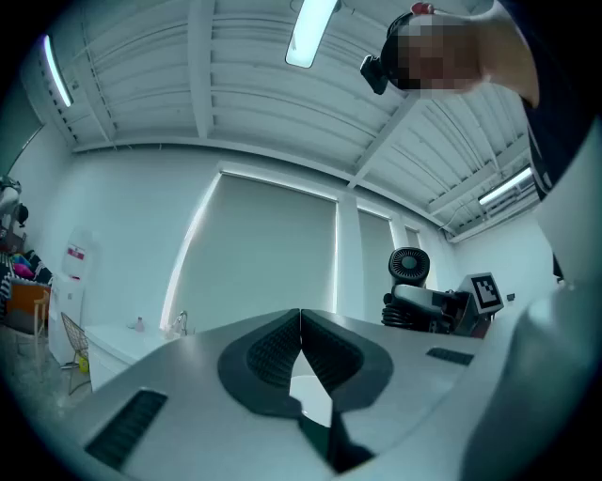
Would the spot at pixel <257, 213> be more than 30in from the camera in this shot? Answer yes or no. Yes
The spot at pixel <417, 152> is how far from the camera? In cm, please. 145.6cm
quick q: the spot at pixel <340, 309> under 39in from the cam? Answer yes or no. No
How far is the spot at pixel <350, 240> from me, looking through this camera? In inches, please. 65.4in
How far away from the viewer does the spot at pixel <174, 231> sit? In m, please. 1.068m
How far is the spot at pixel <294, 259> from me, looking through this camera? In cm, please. 152.6cm
